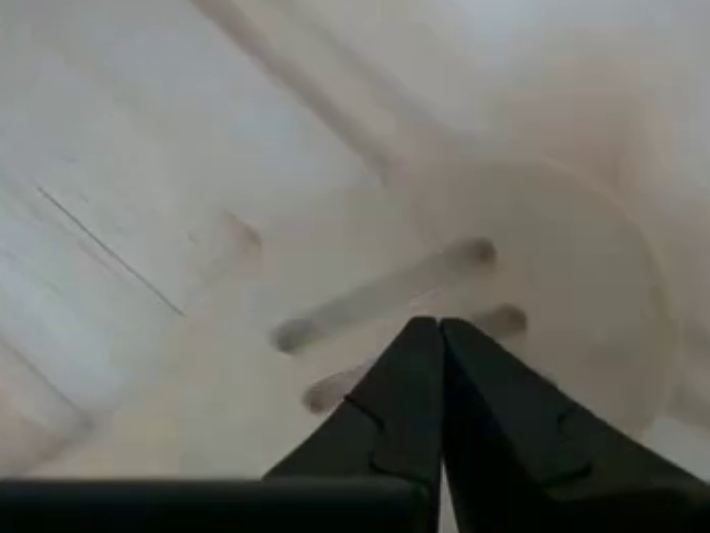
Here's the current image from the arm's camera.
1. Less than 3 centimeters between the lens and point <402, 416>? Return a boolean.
False
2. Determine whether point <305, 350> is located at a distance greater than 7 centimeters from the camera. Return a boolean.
True
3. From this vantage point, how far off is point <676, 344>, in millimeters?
110 millimeters
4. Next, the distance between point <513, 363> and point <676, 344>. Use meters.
0.04 meters
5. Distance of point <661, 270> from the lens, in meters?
0.11 meters
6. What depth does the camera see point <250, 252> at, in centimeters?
13 centimeters
